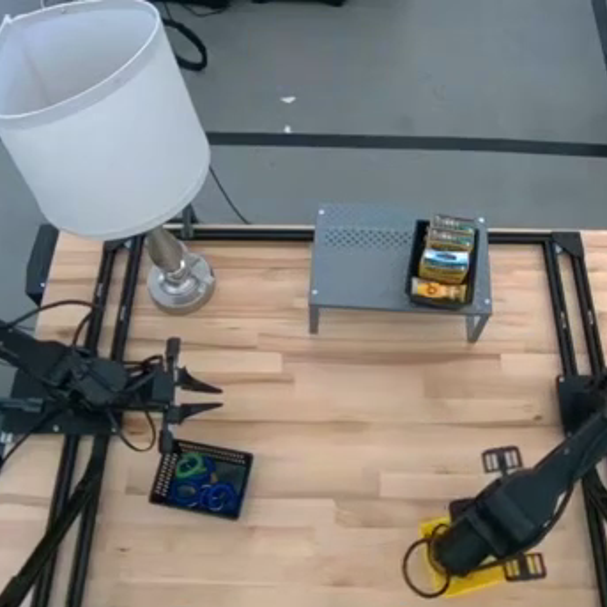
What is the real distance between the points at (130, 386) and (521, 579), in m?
0.624
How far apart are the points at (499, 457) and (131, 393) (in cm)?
55.8
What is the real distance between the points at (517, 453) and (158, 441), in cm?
53.4
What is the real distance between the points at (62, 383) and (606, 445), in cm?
73.7
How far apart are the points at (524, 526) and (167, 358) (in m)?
0.572
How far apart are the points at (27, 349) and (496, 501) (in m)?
0.691
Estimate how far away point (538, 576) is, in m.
0.749
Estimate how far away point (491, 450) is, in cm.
82.4
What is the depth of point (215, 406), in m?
0.913
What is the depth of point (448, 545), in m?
0.698
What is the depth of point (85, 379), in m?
0.781
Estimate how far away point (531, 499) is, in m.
0.623
